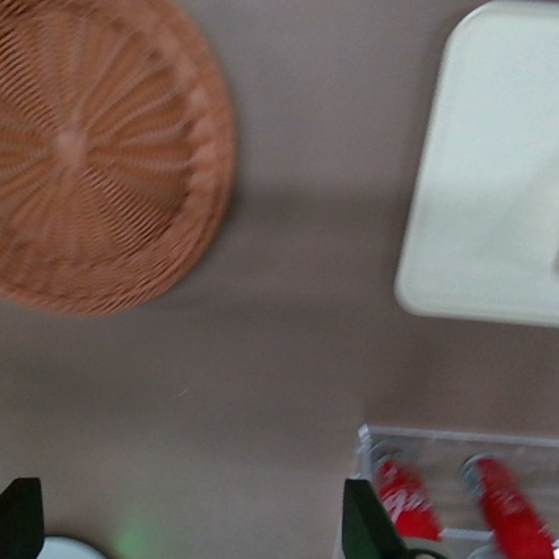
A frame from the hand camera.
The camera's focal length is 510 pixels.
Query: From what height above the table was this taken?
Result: about 48.5 centimetres
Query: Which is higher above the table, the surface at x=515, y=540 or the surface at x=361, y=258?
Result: the surface at x=515, y=540
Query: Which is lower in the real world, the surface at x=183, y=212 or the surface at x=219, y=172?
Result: the surface at x=183, y=212
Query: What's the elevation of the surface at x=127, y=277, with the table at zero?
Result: about 3.6 centimetres
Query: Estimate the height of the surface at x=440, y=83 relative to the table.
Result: about 0.0 centimetres
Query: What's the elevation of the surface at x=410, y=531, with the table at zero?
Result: about 13.0 centimetres
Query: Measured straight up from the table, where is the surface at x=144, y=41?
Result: about 1.5 centimetres
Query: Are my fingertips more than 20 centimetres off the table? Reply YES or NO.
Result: YES
